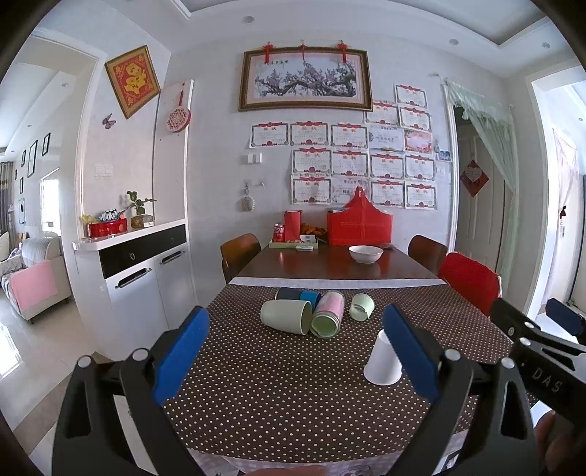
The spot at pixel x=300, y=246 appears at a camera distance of 1340 mm.
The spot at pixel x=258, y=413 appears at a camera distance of 278 mm.
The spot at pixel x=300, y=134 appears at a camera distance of 1494 mm.
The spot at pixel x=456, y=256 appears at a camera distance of 881 mm.
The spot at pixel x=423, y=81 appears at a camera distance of 1279 mm.
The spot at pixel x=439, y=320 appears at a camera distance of 509 mm.
